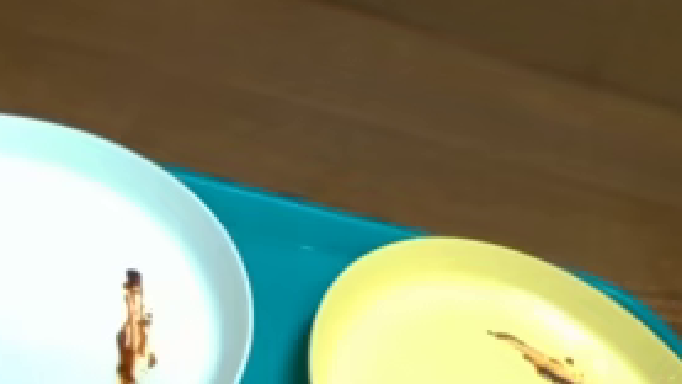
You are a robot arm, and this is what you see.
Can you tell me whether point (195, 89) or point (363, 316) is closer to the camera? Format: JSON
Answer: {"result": "point (363, 316)"}
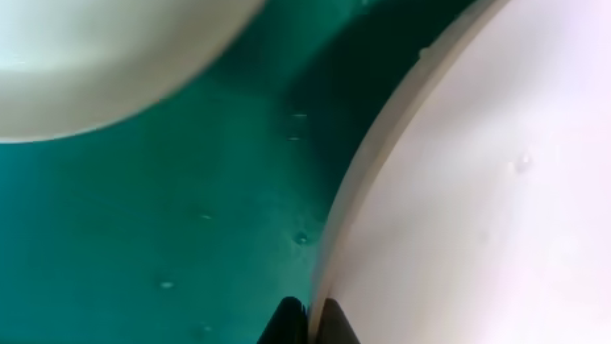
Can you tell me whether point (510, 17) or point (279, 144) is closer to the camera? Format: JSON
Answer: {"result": "point (510, 17)"}
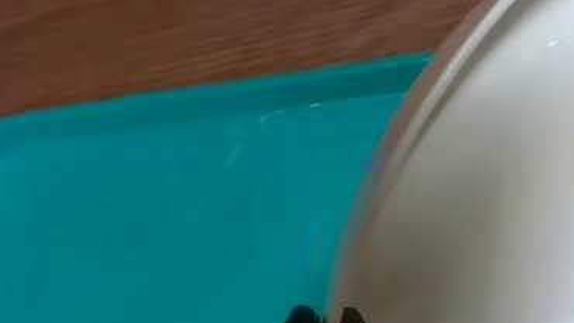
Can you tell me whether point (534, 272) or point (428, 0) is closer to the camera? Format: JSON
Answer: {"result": "point (534, 272)"}
